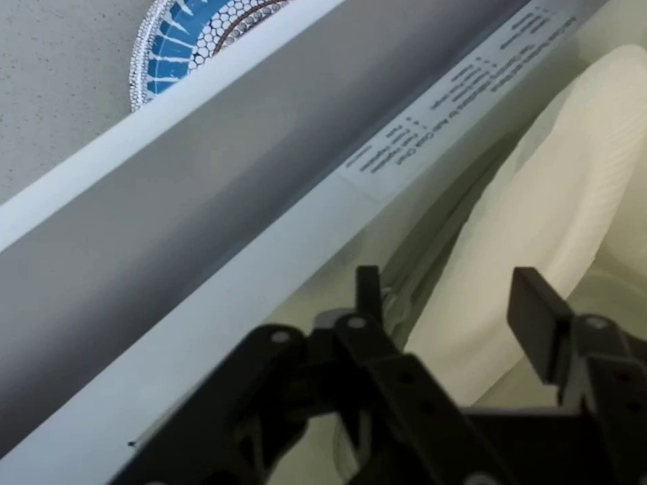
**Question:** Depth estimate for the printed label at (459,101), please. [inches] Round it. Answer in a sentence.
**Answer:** Looking through the camera, the printed label at (459,101) is about 8 inches away.

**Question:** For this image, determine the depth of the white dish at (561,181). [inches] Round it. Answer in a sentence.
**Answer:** In this image, the depth of the white dish at (561,181) is roughly 10 inches.

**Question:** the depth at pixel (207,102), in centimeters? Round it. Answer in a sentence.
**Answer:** From where the picture was taken, pixel (207,102) is about 16 centimeters away.

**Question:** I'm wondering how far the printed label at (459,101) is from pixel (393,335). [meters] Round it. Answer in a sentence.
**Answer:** Measured point to point, pixel (393,335) and the printed label at (459,101) are 0.10 meters apart.

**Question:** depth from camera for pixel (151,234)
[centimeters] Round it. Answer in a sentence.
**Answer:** The depth of pixel (151,234) is 17 centimeters.

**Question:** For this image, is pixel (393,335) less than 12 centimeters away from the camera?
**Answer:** nope

